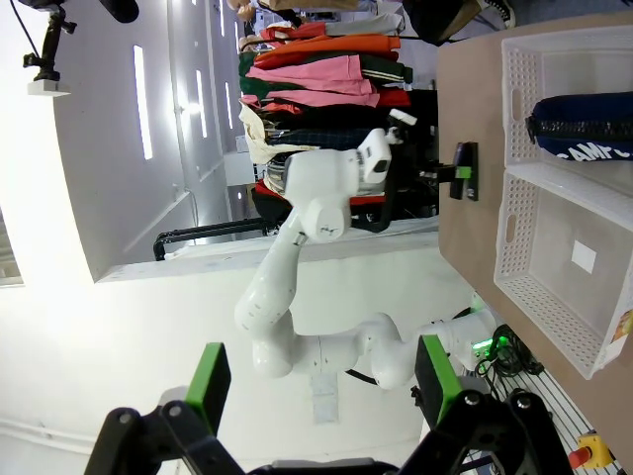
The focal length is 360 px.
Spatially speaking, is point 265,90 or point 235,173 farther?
point 235,173

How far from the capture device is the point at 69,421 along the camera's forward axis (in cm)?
227.8

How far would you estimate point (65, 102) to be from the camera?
1548 millimetres

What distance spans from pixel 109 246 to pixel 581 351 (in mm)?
2412

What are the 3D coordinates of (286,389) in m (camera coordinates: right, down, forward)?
(-0.219, 0.918, 2.149)

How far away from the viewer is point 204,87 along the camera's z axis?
14.289ft

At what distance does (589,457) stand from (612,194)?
498 mm

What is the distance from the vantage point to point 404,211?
246.7 centimetres

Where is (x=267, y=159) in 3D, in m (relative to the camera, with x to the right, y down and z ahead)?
(-0.283, -0.451, 1.856)

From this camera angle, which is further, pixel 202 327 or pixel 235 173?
pixel 235 173

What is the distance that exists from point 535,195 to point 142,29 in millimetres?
3264

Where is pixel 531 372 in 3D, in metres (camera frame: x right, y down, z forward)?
(0.537, 0.325, 0.765)

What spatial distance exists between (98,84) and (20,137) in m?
0.659

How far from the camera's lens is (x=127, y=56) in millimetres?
2246

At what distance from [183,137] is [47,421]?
319.1 cm

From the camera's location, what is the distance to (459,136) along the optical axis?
78.5 cm

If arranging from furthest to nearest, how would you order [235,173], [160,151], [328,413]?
1. [235,173]
2. [160,151]
3. [328,413]

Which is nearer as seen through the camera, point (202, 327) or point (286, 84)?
point (286, 84)

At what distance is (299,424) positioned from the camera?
2.285m

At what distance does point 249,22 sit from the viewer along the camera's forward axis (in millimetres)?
3510

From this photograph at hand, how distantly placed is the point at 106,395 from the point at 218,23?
5.371 m

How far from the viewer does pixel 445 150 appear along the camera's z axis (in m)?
0.869

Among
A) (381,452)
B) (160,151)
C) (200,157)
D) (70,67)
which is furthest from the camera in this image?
(200,157)
